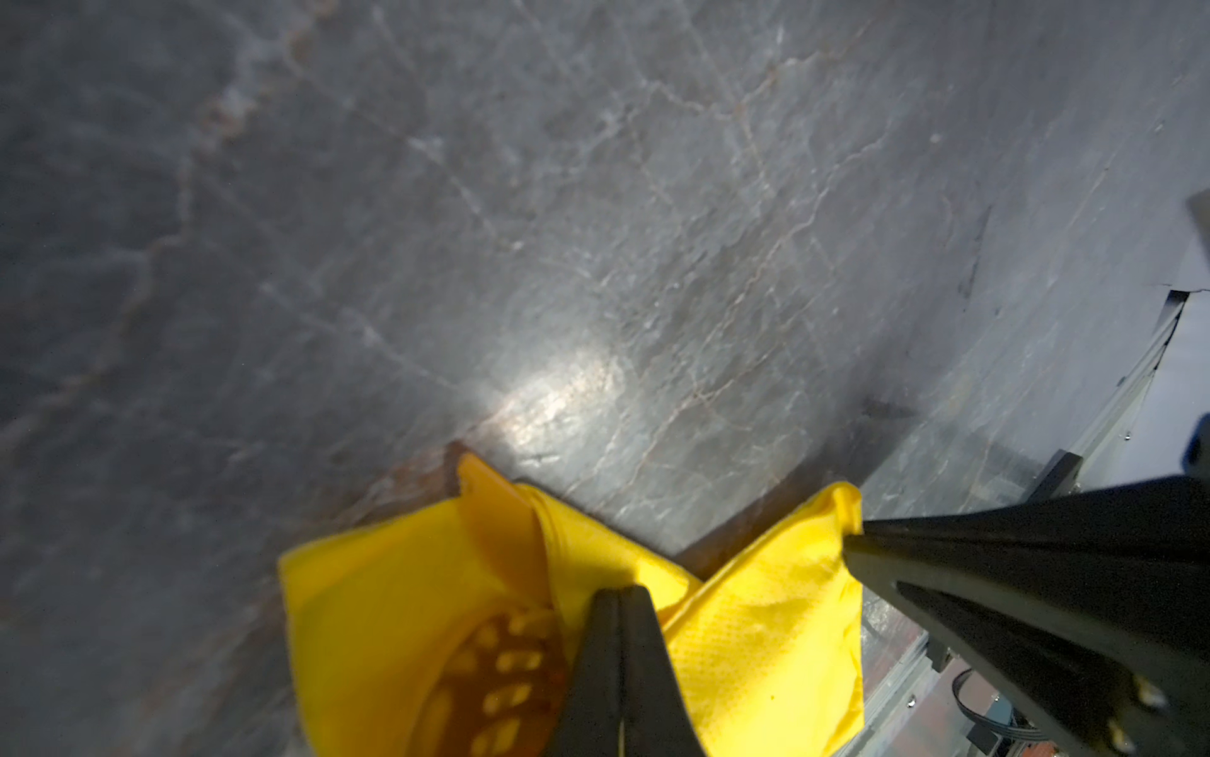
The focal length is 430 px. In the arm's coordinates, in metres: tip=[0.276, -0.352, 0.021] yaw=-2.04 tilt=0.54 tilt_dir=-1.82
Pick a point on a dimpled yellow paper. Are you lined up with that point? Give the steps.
Dimpled yellow paper: at (760, 642)
Spot straight below the gripper: (592, 593)
Gap right in the image ≈ 0.047 m
Gap up in the image ≈ -0.031 m
Image right, in the arm's axes = (cos(yaw), sin(yaw)) = (cos(-2.04), sin(-2.04)) = (-0.452, -0.892)
Image up, in the arm's axes = (-sin(yaw), cos(yaw)) = (0.892, -0.452)
Move = gap right * image right + gap up * image up = 0.047 * (-0.452, -0.892) + (-0.031) * (0.892, -0.452) = (-0.049, -0.028) m
Goal = tip + move = (0.276, -0.352) + (-0.049, -0.028) = (0.227, -0.380) m
Distance to move = sqrt((-0.049)^2 + (-0.028)^2) = 0.056 m
Lined up (within 0.02 m)? 0.056 >= 0.02, so no
